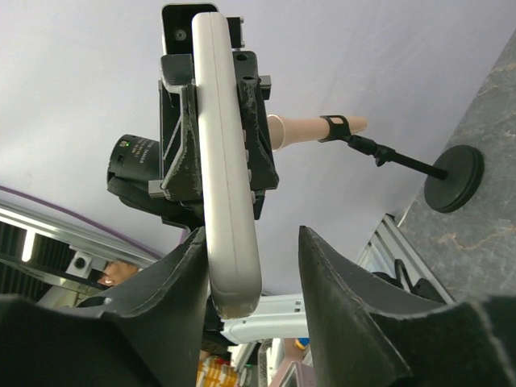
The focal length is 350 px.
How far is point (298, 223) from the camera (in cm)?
74.9
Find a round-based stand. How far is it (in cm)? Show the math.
Location: (448, 193)
Edges: (438, 211), (470, 146)
Apparent span = sqrt((470 - 438)^2 + (211 - 146)^2) = 72 px
Physical span: about 10.9 cm
Distance from the camera = focal length * physical span / apparent span = 350 * 10.9 / 72 = 53.0 cm
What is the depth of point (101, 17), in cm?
60.1
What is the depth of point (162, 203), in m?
0.318
